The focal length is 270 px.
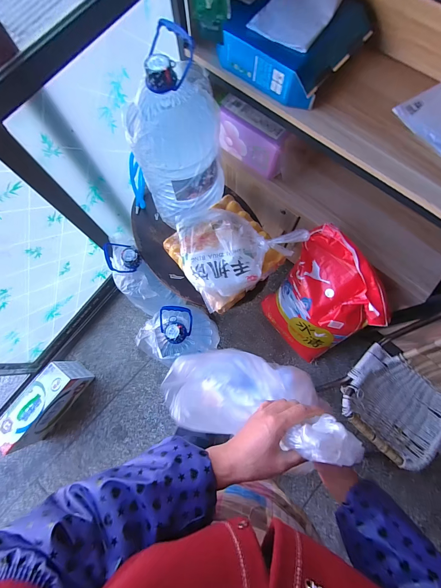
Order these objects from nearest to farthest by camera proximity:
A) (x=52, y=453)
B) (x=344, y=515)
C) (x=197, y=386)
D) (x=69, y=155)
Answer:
1. (x=344, y=515)
2. (x=197, y=386)
3. (x=69, y=155)
4. (x=52, y=453)

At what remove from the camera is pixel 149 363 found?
125.4cm

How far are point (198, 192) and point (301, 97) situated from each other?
1.154 ft

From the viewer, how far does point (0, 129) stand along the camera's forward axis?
54.9 cm

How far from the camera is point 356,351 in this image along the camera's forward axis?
117.9cm

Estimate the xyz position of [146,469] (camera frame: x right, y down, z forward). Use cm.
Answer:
(-8.2, 19.5, 29.5)

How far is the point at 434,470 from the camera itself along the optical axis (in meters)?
1.12

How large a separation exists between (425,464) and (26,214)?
1401 millimetres

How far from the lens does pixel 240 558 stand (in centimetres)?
22.0

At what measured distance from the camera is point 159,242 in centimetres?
94.5

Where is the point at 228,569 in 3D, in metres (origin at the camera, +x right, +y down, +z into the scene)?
(0.006, 0.214, 0.207)

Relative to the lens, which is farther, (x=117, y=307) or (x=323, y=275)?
(x=117, y=307)

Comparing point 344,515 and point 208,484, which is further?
point 344,515

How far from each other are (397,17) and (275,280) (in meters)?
0.94

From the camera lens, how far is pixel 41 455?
46.04 inches

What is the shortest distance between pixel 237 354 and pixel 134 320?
0.95 m

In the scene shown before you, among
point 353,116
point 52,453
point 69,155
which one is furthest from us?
point 52,453

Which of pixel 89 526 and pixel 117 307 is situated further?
pixel 117 307

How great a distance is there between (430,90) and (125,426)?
1.53m

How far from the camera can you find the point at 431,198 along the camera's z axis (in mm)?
583

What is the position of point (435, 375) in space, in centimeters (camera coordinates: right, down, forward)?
(71.9, 27.3, 89.0)

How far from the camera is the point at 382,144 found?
63.2 centimetres

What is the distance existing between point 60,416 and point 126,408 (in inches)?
11.45
